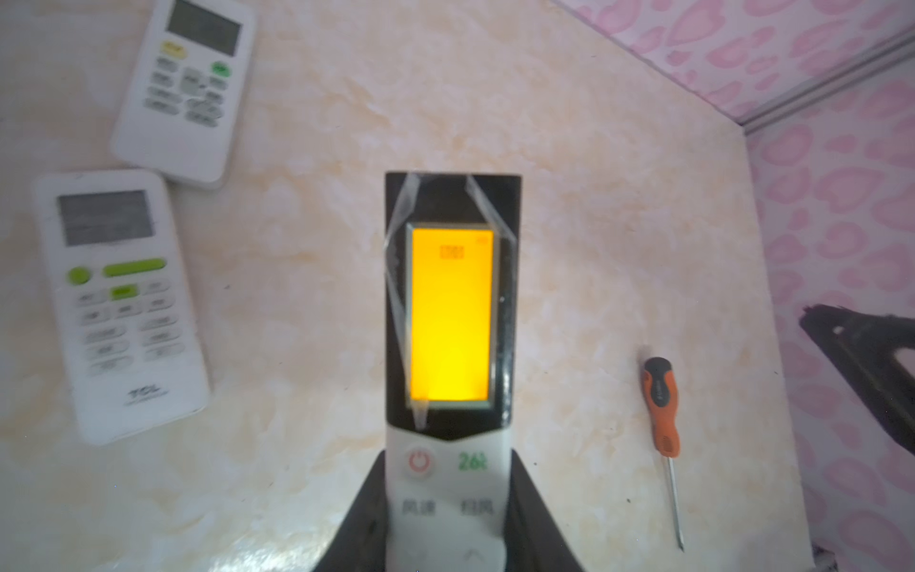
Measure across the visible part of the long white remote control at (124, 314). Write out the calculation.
Actual span ≈ 13.7 cm
Edge pixels: (94, 172), (148, 428)
Span in pixels = √((148 − 94)² + (428 − 172)²) = 262 px
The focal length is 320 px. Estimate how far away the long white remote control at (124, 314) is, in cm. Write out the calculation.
Depth = focal length × actual span ÷ span in pixels = 320 × 13.7 ÷ 262 = 16.7 cm
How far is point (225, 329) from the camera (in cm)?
20.7
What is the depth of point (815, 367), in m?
0.554
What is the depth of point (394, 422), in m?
0.067
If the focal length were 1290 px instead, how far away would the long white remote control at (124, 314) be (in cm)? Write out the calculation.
Depth = focal length × actual span ÷ span in pixels = 1290 × 13.7 ÷ 262 = 67.5 cm
